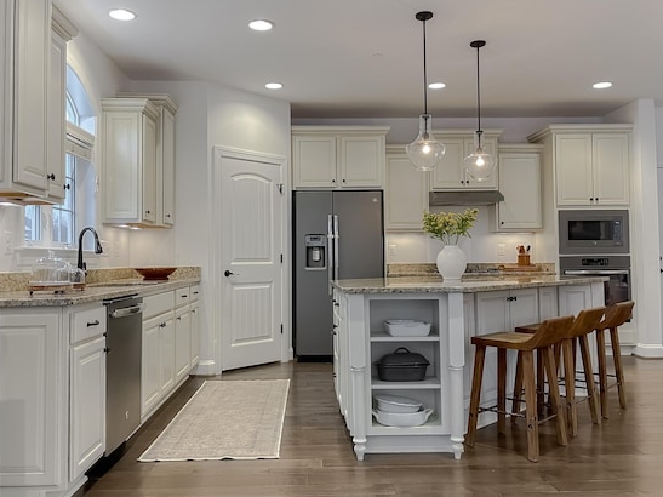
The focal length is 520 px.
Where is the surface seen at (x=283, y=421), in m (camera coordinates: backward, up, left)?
(-3.45, -1.14, 0.32)

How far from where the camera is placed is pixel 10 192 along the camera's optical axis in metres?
2.39

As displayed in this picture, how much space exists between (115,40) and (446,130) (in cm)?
368

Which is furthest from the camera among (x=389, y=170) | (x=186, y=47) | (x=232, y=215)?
(x=389, y=170)

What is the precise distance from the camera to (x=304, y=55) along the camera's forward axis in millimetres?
4428

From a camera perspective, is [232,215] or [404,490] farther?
[232,215]

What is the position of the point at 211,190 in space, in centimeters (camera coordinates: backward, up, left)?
(-502, 56, 116)

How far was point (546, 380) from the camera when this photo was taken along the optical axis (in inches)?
145

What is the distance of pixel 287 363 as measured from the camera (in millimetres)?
5495

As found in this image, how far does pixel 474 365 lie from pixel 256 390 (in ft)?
6.37

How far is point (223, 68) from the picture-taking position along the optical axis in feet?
15.4

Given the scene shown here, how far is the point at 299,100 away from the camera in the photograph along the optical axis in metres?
5.65

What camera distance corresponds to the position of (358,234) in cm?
566

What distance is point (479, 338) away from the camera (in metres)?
2.96

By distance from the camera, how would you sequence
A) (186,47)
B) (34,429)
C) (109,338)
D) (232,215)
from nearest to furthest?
(34,429), (109,338), (186,47), (232,215)

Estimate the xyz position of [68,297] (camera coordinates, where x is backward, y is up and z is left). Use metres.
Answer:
(-2.20, -0.21, 1.13)

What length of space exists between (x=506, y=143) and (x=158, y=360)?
16.0 ft

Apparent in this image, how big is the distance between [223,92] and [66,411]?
375 centimetres

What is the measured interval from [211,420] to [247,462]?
788mm

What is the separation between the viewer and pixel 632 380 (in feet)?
15.3

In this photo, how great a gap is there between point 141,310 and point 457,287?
1828 millimetres

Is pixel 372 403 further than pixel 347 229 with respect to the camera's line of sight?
No
